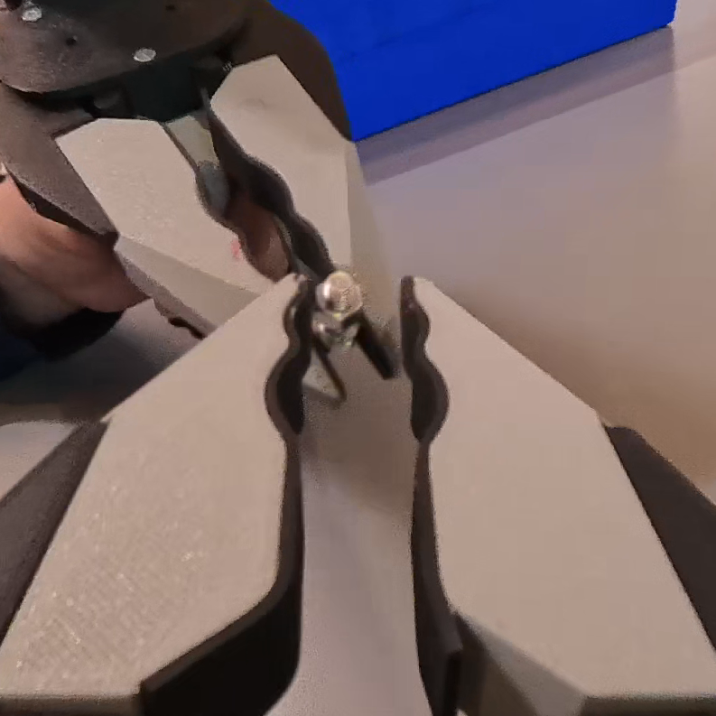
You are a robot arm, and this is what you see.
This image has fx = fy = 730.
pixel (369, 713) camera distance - 0.203 m
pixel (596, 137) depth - 0.375 m
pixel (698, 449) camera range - 0.236 m
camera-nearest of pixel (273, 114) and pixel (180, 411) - Pixel (180, 411)
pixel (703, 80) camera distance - 0.388 m
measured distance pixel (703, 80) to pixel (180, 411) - 0.390 m
